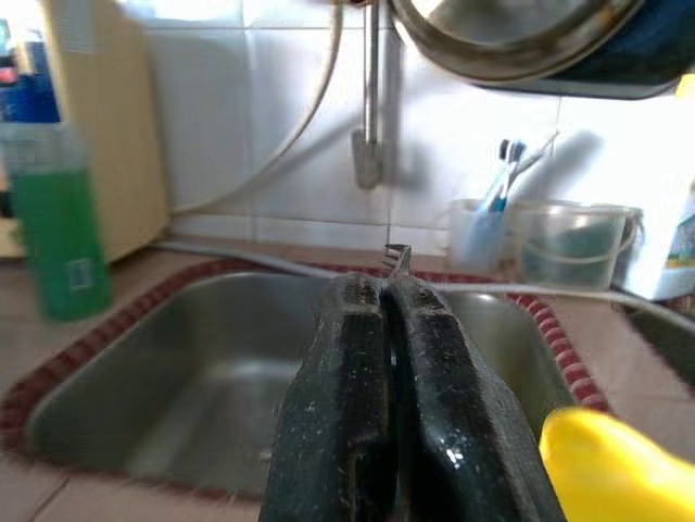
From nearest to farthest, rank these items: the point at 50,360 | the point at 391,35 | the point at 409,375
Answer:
the point at 409,375 → the point at 50,360 → the point at 391,35

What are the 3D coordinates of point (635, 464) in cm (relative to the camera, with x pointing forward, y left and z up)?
(18.7, -12.1, -8.8)

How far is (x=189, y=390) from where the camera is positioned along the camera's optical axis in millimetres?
495

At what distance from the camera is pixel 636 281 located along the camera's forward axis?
18.53 inches

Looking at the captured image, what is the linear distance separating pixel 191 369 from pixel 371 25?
17.12 inches

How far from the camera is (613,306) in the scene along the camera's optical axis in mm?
455

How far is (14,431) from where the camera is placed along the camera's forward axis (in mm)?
273

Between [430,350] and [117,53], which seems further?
[117,53]

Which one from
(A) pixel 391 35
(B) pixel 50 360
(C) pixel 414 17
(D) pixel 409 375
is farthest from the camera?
(A) pixel 391 35

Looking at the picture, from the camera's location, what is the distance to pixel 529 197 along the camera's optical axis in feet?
1.791

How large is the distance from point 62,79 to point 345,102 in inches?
11.52

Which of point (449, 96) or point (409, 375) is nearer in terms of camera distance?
point (409, 375)

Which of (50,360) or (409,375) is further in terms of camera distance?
(50,360)

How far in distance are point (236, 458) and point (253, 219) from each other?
300mm

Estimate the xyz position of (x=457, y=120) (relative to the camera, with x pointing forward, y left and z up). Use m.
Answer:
(0.527, -0.127, 0.165)

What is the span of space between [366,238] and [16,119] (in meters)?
0.383

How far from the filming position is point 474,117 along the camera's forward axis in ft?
1.719

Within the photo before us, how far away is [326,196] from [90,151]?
0.883 feet

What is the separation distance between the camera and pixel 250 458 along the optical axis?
0.450 meters

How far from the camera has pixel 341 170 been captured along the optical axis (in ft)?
1.853

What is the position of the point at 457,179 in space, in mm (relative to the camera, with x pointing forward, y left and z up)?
(550, -132, 98)

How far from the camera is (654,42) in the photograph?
1.420ft

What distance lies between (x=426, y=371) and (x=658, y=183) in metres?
0.492
